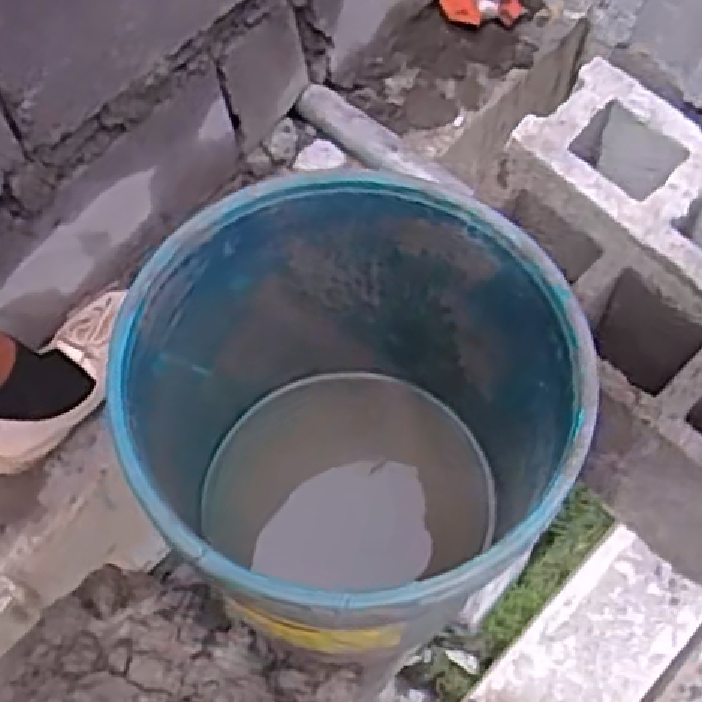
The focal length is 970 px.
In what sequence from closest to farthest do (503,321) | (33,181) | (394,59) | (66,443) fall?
(503,321) → (33,181) → (66,443) → (394,59)

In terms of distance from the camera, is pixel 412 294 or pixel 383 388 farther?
pixel 383 388

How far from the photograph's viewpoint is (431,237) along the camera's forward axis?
728mm

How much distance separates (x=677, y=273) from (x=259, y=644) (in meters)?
0.485

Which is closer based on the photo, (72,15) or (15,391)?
(72,15)

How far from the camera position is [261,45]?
1.113 meters

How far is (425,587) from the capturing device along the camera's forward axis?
563 mm

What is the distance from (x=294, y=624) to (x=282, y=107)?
2.324ft

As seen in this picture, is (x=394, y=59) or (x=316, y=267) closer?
(x=316, y=267)

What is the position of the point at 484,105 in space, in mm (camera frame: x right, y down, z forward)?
(177, -325, 1309)

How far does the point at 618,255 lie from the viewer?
0.844 metres

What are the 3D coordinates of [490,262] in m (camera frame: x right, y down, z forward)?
(0.102, -0.064, 0.713)

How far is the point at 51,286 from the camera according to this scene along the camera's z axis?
1068 mm

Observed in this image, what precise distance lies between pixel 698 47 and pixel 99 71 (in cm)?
54.5

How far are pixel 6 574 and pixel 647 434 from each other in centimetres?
66.3

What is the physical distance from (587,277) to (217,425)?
358 mm

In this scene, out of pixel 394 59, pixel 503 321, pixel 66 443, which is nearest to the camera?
pixel 503 321

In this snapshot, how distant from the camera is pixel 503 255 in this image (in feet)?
2.297

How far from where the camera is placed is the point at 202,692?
80.7 centimetres

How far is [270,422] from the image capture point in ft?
3.142

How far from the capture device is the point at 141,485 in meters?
0.585

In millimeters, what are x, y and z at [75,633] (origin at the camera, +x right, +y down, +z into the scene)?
(-238, 245, 829)
